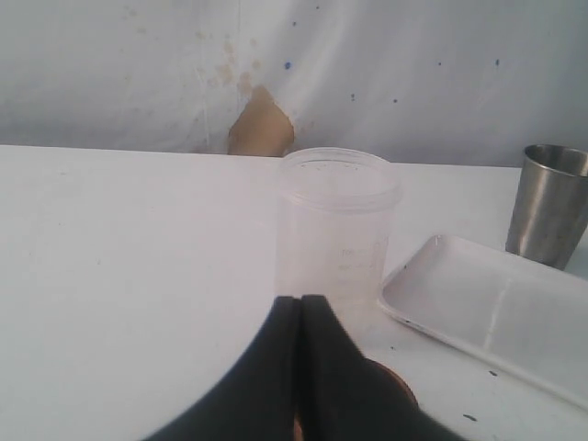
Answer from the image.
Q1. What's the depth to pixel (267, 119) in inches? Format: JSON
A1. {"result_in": 28.9}

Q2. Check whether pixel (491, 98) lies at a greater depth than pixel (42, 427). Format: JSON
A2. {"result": true}

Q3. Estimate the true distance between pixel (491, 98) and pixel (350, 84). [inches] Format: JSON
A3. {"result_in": 9.2}

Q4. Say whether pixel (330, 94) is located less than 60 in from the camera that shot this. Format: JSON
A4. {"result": true}

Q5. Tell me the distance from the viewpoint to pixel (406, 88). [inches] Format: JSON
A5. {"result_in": 28.6}

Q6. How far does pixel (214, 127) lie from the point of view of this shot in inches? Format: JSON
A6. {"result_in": 29.0}

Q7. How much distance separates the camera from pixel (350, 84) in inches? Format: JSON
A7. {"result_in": 28.2}

